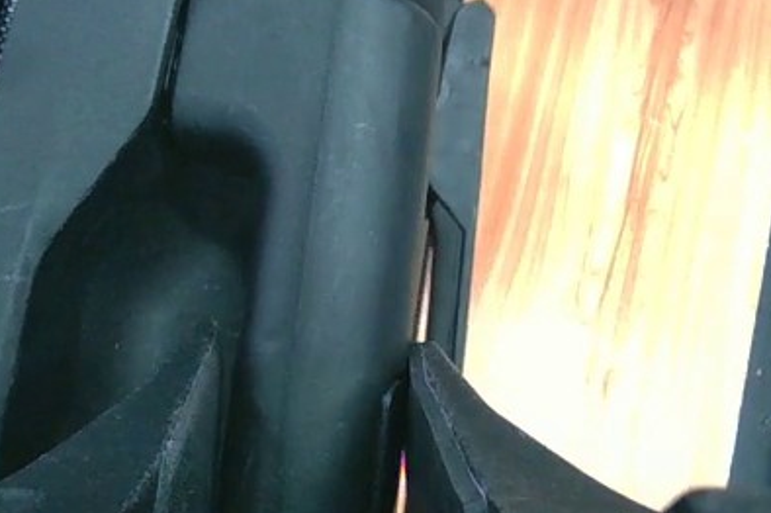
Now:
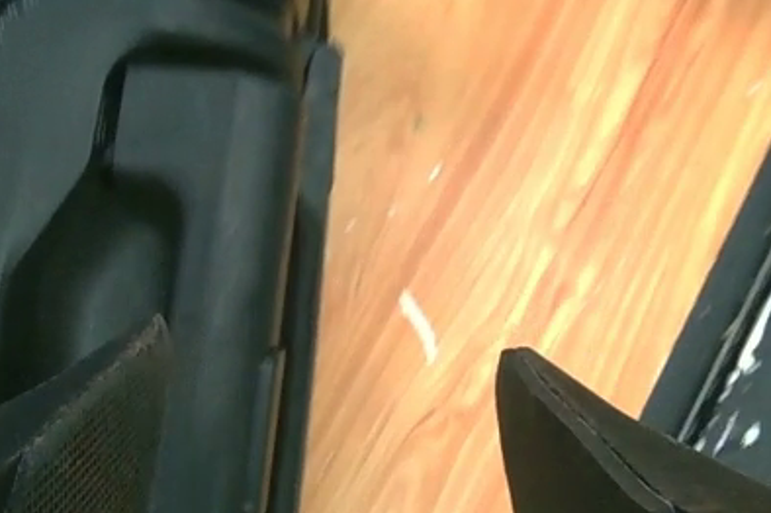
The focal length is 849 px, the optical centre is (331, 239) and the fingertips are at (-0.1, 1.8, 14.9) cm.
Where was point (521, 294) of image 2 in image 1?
[571, 387]
